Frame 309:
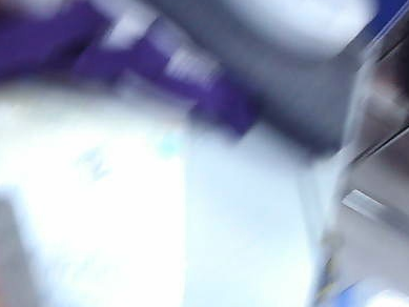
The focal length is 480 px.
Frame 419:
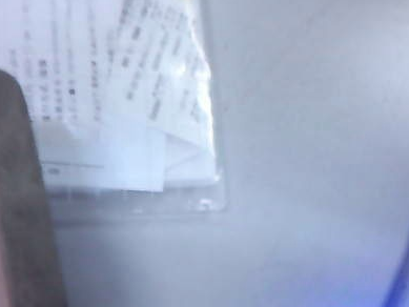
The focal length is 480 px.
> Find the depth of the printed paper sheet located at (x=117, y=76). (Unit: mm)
182
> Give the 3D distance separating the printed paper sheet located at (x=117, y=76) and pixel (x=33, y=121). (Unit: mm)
35
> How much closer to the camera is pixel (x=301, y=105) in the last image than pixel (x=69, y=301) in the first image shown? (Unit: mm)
118
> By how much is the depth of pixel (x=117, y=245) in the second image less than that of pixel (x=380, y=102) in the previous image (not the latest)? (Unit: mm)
1717
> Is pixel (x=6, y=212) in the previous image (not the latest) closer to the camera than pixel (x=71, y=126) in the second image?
no
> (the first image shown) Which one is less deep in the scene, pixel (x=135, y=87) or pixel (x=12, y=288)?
pixel (x=12, y=288)
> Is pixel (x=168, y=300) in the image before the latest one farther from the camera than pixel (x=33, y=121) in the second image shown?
yes
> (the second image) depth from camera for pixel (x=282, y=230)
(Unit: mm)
183
